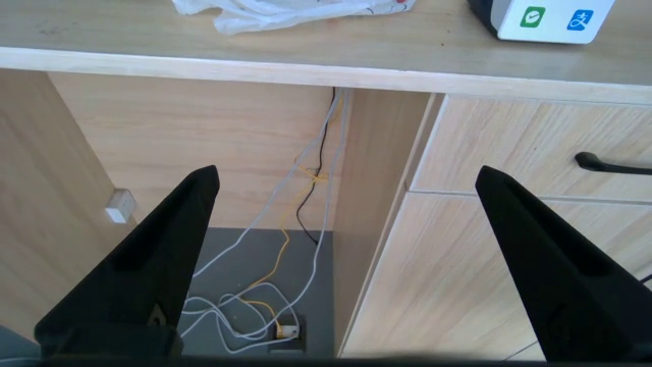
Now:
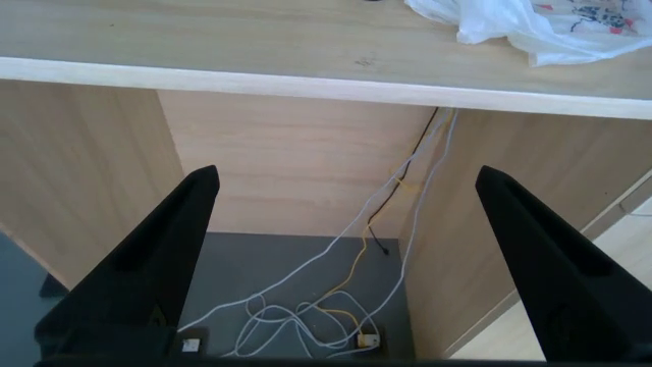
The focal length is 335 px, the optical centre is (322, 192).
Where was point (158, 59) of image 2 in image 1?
out of view
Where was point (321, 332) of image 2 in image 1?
[240, 324]
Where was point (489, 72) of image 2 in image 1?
[187, 42]
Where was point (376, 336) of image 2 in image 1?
[296, 328]
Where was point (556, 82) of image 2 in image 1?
[256, 50]
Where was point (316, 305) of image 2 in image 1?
[239, 296]
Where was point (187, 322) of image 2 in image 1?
hidden
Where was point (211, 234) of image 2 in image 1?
hidden
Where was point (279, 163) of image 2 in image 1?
[193, 154]
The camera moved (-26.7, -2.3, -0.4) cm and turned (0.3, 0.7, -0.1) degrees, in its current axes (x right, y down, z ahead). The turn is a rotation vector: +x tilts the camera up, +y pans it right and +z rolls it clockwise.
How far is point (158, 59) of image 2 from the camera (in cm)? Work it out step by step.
In image 1: out of view, so can't triangulate
Depth by eye ≈ 26.8 cm
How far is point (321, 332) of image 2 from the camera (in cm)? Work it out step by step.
In image 1: (240, 324)
Lens distortion: small
Without the rotation = (240, 324) rotated by (-0.3, -0.7, 0.1) degrees = (235, 326)
Shift in x = 235 - 321 = -86 px
Pixels from centre = 235 - 322 = -87 px
Depth = (focal length * move right - pixels from centre * move ahead) / shift = (335 * (-26.7) - (-87) * (-0.4)) / (-86) = (-8944.5 - 34.8) / (-86) = -8979.3 / (-86) = 104.4 cm
